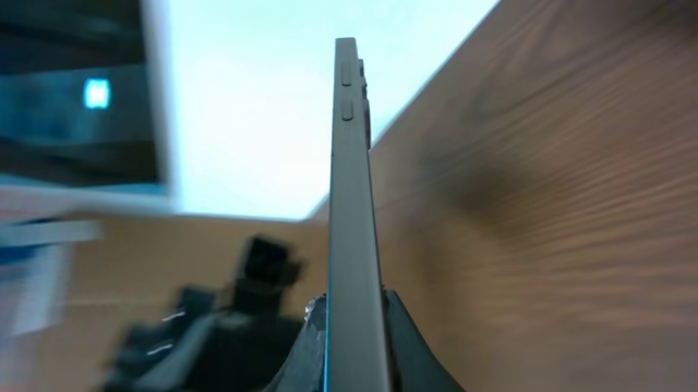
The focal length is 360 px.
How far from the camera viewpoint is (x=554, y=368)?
0.983ft

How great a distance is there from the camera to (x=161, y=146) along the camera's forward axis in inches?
27.39

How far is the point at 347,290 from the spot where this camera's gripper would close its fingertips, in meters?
0.023

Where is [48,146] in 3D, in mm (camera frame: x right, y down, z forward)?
(-602, -97, 709)

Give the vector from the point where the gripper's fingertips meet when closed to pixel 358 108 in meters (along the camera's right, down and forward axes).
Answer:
(0.004, -0.063, 0.022)

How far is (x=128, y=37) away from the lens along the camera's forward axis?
0.975m

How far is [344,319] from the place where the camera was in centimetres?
7.2

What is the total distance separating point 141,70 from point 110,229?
49.0 cm

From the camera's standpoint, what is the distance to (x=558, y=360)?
0.971 ft

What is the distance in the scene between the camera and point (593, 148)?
286mm

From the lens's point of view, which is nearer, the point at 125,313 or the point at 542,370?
the point at 542,370

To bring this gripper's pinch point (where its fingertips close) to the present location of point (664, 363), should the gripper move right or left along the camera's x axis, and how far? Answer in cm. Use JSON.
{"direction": "right", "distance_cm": 21.0}

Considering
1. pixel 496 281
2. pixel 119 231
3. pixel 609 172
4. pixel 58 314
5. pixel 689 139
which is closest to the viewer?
pixel 689 139

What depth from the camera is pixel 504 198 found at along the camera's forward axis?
14.42 inches

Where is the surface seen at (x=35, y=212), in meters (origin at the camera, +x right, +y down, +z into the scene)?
(-0.703, 0.042, 0.794)

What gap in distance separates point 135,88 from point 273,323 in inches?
19.23

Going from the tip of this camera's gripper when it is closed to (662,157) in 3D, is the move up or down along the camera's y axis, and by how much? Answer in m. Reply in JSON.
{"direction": "up", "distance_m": 0.060}

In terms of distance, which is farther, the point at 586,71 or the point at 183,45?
the point at 183,45

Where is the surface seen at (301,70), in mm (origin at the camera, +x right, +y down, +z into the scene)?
(-60, -169, 481)

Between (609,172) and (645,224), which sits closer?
(645,224)

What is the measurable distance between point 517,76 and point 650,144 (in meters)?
0.149

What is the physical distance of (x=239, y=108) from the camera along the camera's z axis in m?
0.554

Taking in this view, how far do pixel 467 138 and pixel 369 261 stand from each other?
0.382 metres

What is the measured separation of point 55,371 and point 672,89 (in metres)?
1.051

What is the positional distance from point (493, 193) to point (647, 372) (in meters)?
0.193

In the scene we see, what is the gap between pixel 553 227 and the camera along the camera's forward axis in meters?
0.312

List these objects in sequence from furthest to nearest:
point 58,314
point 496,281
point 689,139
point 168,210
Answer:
point 168,210, point 58,314, point 496,281, point 689,139
